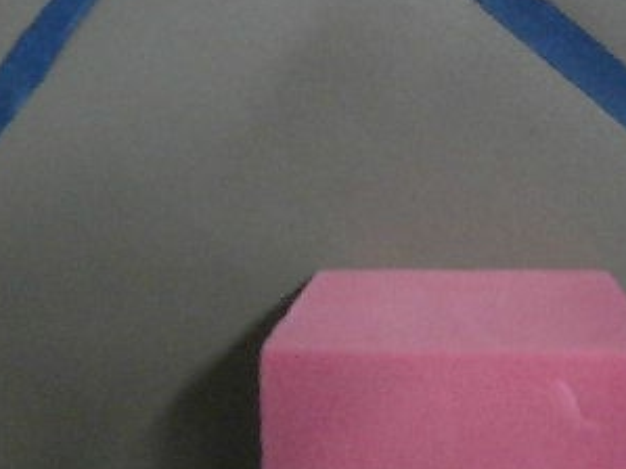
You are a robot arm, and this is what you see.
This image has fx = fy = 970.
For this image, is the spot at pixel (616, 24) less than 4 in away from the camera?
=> nope
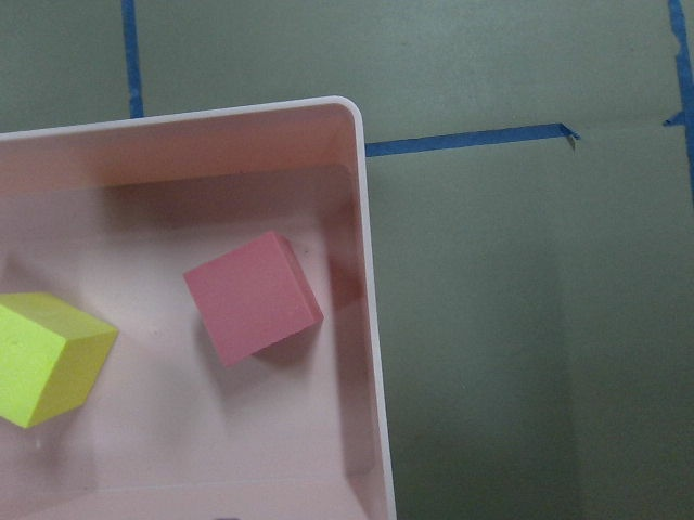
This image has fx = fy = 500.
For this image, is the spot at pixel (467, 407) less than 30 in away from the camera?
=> yep
